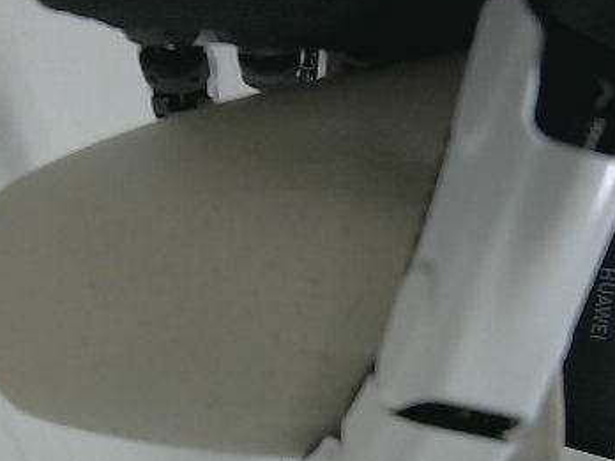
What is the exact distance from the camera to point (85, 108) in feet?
1.253

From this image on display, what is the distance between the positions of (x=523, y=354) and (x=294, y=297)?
0.036 metres

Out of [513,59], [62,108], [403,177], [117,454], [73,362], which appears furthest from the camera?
[117,454]

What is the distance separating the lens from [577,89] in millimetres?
75

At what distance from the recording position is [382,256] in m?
0.107

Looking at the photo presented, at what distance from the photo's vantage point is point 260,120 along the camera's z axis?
12.4cm

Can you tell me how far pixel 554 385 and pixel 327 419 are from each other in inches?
1.21

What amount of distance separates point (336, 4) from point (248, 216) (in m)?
0.035

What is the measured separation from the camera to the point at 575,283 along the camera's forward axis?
83mm

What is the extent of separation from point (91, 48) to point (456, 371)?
0.333m

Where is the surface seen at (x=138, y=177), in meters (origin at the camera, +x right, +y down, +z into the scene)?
(-0.027, -0.008, 0.128)

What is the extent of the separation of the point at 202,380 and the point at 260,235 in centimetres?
2.4

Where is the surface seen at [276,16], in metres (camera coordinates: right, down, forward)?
(-0.004, -0.025, 0.096)

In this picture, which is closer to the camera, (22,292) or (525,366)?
(525,366)

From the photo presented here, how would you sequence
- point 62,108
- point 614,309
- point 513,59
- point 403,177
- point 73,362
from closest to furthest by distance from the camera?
point 513,59 → point 403,177 → point 73,362 → point 62,108 → point 614,309

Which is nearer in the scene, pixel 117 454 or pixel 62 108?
pixel 62 108

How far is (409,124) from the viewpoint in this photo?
110 mm

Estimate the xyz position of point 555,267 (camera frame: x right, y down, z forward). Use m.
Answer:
(0.024, 0.004, 0.081)

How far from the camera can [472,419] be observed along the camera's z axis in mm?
91

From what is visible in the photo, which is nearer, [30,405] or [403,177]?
[403,177]

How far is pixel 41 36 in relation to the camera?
34.3 centimetres

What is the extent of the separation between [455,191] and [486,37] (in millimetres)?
15

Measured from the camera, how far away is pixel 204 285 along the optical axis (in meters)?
0.117
